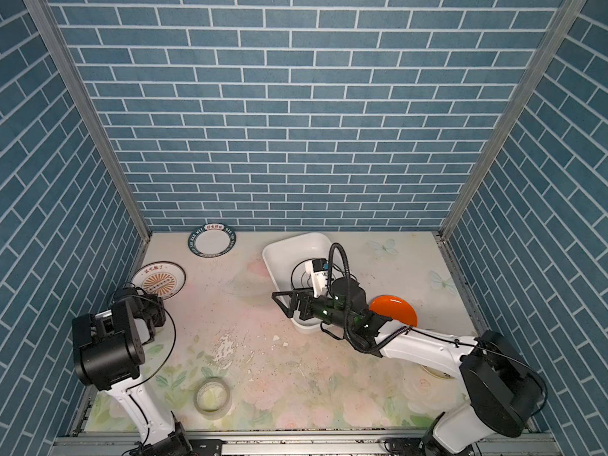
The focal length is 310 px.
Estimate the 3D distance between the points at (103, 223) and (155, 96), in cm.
42.0
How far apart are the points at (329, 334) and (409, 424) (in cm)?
33.5
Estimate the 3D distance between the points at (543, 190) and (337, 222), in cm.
64.1
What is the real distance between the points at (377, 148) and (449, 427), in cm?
79.6
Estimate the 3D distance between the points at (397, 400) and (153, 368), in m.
0.69
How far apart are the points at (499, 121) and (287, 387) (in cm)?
99.7
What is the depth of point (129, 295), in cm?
79.5
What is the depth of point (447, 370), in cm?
51.6
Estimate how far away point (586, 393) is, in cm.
68.9
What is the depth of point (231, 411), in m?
0.82
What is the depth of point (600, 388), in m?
0.66
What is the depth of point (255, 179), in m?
1.10
